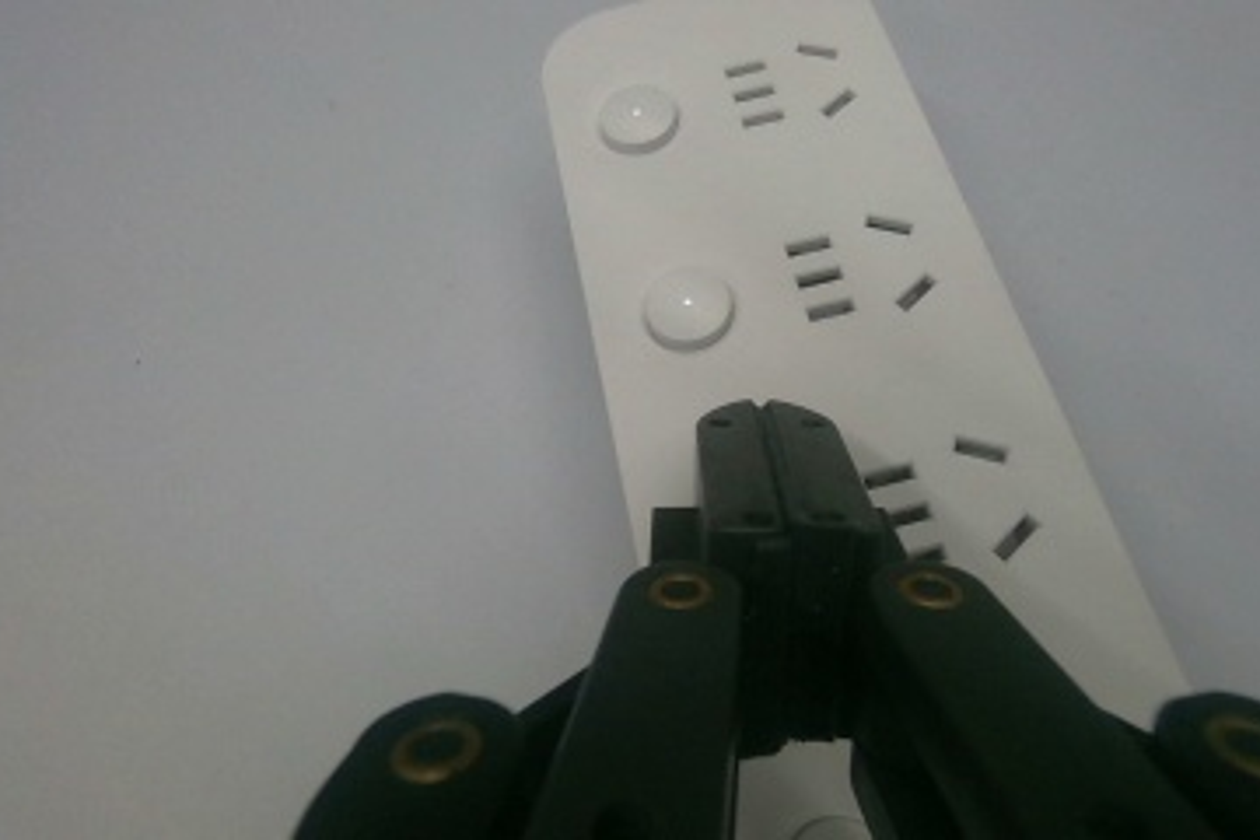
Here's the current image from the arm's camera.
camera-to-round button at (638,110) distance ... 14 cm
